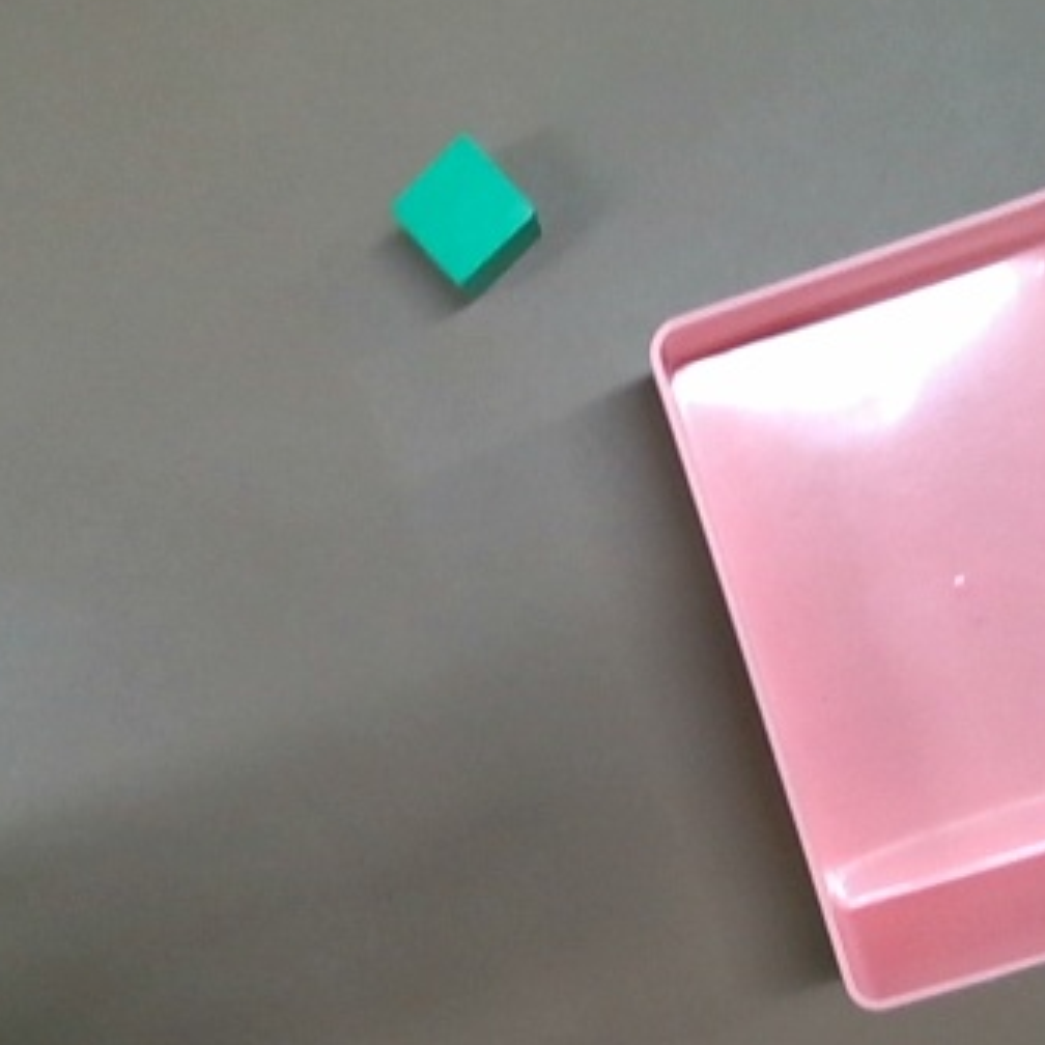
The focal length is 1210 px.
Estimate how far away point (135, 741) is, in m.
0.651
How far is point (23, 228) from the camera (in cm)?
60.4
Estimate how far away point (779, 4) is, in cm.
56.5
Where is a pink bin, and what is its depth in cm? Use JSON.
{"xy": [984, 446], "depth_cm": 59.6}
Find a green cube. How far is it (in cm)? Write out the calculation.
Position in the image: (464, 213)
Endpoints: (424, 172), (512, 260)
Size in pixels = √((512 - 424)² + (260 - 172)²) = 124 px
Physical size ≈ 5.5 cm
Distance from the camera = focal length × physical size / size in pixels = 1210 × 5.5 / 124 = 53.7 cm
